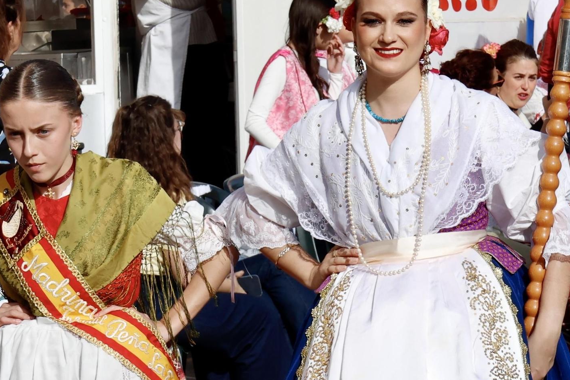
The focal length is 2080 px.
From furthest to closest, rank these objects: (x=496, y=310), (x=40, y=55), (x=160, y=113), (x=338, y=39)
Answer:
1. (x=40, y=55)
2. (x=338, y=39)
3. (x=160, y=113)
4. (x=496, y=310)

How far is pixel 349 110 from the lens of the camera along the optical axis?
18.7 feet

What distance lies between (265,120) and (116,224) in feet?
17.5

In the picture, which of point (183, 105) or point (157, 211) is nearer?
point (157, 211)

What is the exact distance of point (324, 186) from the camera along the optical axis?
571 cm

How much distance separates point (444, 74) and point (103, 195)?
319 inches

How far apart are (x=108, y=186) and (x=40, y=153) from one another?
0.95ft

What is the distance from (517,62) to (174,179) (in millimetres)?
4549

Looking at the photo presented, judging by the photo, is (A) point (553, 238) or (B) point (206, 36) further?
(B) point (206, 36)

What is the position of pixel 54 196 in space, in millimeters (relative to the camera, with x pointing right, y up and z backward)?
(-656, -18, -5905)

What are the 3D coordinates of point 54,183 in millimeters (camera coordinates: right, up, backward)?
(-656, 18, -5894)

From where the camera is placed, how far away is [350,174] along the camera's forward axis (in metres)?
5.53

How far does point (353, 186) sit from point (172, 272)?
78cm

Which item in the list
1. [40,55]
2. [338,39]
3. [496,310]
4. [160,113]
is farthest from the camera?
[40,55]

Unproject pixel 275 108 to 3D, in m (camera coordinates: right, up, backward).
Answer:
(-0.05, 0.44, -11.25)

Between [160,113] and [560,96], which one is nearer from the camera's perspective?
[560,96]

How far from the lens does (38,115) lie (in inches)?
223

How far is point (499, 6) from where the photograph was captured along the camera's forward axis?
49.2 feet

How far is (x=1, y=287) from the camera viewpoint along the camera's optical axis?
6.09 metres

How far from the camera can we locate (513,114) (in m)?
5.60

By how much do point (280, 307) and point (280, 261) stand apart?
405 cm

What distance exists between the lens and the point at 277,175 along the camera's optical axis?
590 cm

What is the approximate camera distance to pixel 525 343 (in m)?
5.32
